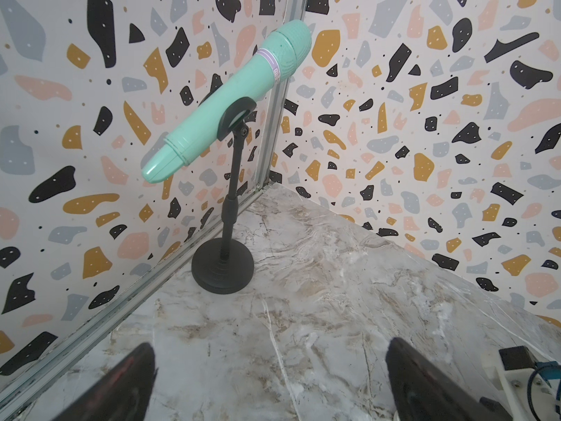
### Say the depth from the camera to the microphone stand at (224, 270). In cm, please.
40.5

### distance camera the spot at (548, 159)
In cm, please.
44.3

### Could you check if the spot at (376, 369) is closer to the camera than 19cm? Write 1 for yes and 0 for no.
0

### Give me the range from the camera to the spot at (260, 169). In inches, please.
26.5

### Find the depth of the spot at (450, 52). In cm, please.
43.4

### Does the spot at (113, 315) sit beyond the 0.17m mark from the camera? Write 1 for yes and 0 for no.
1

